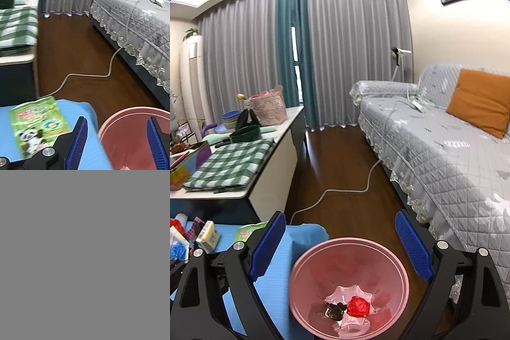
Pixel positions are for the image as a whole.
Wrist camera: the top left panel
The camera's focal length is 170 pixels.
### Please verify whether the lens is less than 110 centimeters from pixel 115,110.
yes

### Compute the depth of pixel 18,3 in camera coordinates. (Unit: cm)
Its depth is about 59 centimeters.

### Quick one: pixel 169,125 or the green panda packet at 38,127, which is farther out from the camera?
Pixel 169,125 is more distant.

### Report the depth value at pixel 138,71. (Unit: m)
Approximately 0.88 meters.

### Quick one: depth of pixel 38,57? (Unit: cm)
It's 108 centimeters away.

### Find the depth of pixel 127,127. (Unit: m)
It's about 0.40 meters away.

